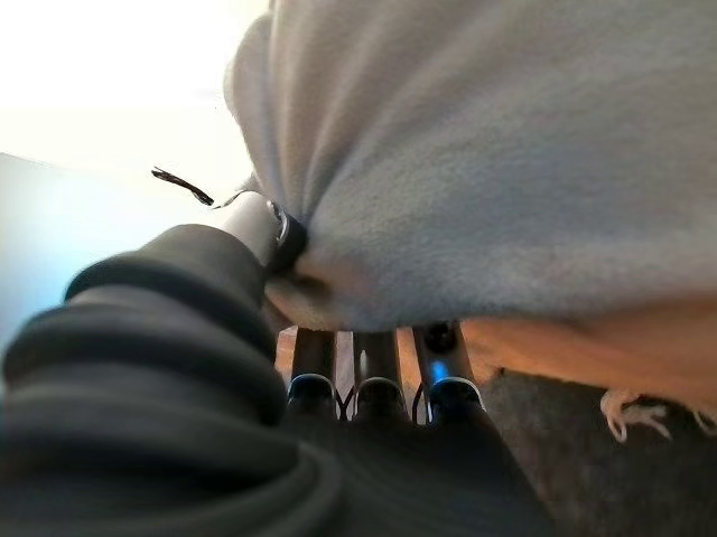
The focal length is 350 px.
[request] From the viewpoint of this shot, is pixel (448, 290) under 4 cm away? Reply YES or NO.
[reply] NO
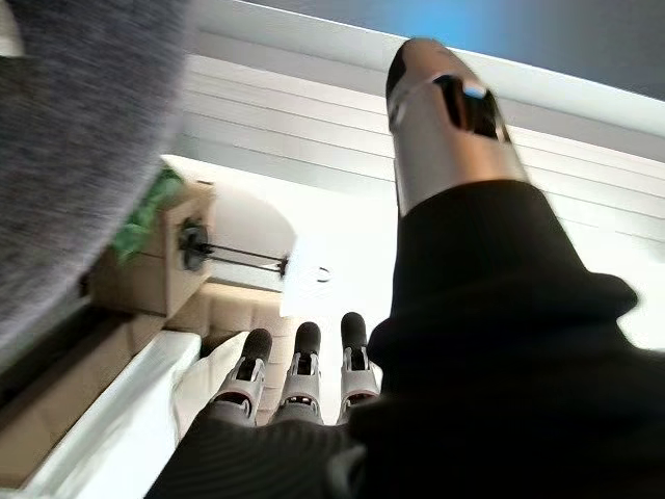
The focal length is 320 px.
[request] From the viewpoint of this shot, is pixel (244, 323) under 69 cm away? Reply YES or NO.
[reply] NO
